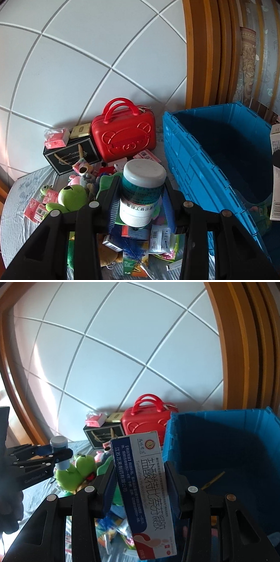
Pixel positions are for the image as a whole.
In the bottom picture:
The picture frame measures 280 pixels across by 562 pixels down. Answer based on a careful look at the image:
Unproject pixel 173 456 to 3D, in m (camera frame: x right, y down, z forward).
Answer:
(0.076, 0.078, 0.291)

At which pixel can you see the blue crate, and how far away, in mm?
(241,449), 422 mm

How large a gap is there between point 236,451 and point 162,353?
1.951ft

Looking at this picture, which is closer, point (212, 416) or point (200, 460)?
point (212, 416)

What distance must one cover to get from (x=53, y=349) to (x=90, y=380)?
0.358 meters

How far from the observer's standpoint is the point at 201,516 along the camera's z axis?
49 millimetres

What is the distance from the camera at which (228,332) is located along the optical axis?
0.417 metres

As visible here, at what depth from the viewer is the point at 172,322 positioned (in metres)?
0.533

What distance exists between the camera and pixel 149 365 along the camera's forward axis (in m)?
0.674

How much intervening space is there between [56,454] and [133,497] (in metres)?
0.150

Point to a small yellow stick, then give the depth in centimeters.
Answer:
[212, 480], 44.1 centimeters

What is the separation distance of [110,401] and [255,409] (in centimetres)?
76.6

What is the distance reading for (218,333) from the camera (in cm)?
47.1

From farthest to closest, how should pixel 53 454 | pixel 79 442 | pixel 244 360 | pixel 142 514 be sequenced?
pixel 79 442
pixel 244 360
pixel 53 454
pixel 142 514

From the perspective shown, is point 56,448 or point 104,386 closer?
point 56,448

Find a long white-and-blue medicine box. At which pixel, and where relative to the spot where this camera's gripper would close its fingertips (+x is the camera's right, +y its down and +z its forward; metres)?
[144, 488], offset (0.000, 0.011, -0.029)

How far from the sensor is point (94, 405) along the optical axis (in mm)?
836

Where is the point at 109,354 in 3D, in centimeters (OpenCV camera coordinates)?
(-17.2, -37.7, 65.8)

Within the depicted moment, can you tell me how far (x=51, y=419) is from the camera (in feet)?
3.030

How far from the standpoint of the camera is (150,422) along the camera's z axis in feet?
2.071
